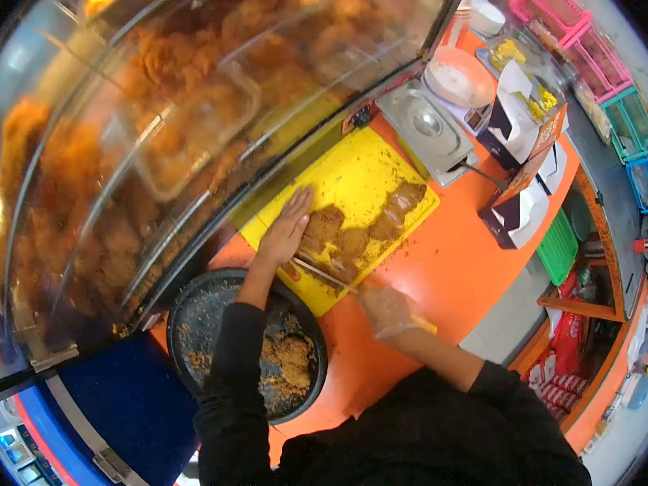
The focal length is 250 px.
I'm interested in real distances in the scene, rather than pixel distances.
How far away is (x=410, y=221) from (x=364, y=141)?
191 millimetres

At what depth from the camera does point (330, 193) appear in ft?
1.582

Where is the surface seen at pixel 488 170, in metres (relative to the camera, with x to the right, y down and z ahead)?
(0.373, -0.167, 0.456)

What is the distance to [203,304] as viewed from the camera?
0.468m

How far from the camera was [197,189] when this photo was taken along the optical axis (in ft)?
1.000

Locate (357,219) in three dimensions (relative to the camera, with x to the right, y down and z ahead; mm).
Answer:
(64, -46, 474)

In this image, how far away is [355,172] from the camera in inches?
18.87

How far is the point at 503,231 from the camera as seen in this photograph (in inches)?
16.68

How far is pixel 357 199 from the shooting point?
1.561 feet

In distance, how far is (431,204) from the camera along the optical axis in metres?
0.474

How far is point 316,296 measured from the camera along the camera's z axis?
475mm

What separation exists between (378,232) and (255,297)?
24.4cm

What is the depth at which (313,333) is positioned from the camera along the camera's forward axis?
44.6 centimetres

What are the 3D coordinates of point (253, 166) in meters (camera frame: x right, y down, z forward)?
(-0.109, -0.119, 0.364)
